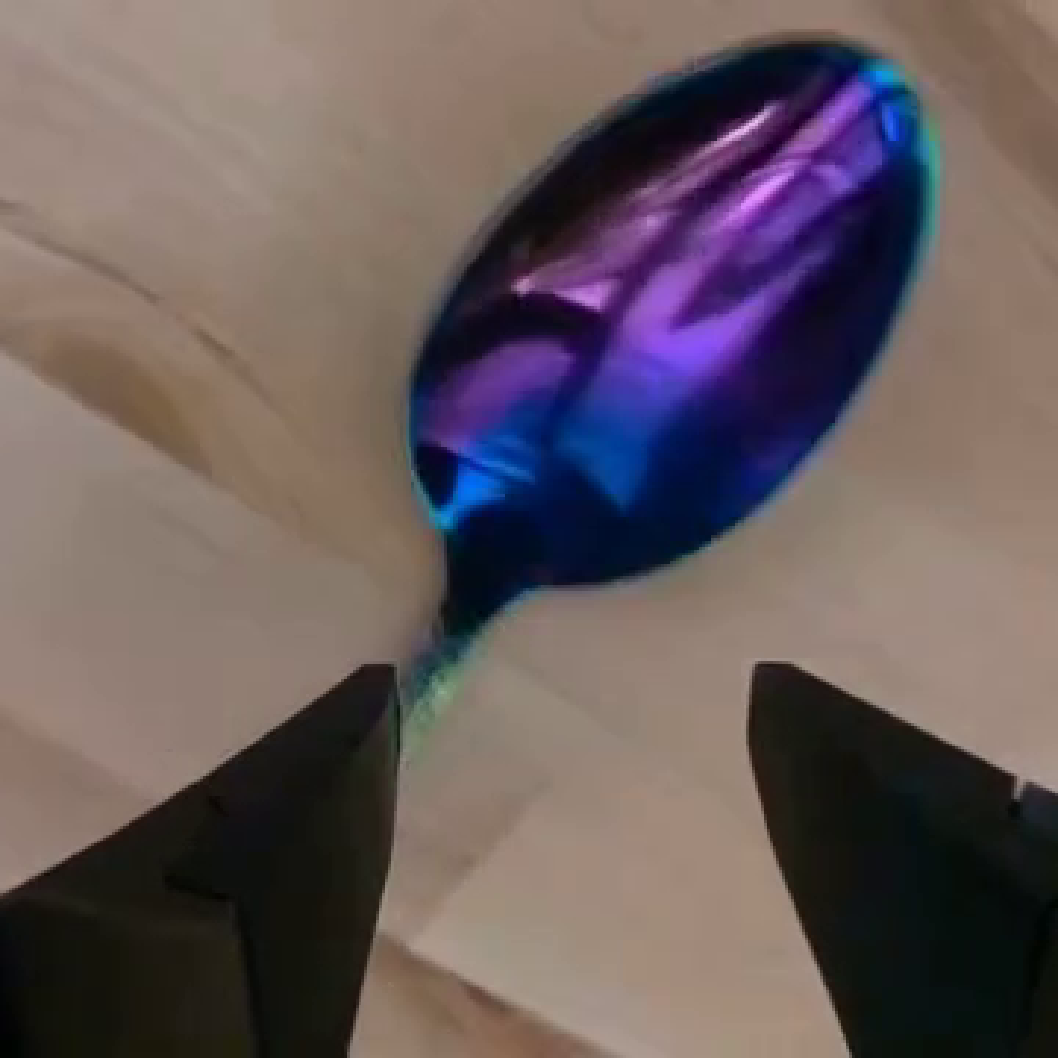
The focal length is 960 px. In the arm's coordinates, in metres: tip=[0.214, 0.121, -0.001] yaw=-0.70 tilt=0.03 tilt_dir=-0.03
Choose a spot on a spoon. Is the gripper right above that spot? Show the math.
Spoon: at (683, 295)
Going straight down, the gripper lands at: (584, 660)
Error right in the picture ≈ 0.007 m
Error up in the picture ≈ 0.044 m
Picture right, in the arm's axes = (cos(yaw), sin(yaw)) = (cos(-0.70), sin(-0.70)) = (0.765, -0.644)
Picture up, in the arm's axes = (-sin(yaw), cos(yaw)) = (0.644, 0.765)
Move = error right × picture right + error up × picture up = 0.007 × (0.765, -0.644) + 0.044 × (0.644, 0.765) = (0.034, 0.029) m
Target = tip + move = (0.214, 0.121) + (0.034, 0.029) = (0.248, 0.150) m
Length of the move = √(0.034² + 0.029²) = 0.045 m
Lined up (within 0.02 m)? 0.045 ≥ 0.02, so no
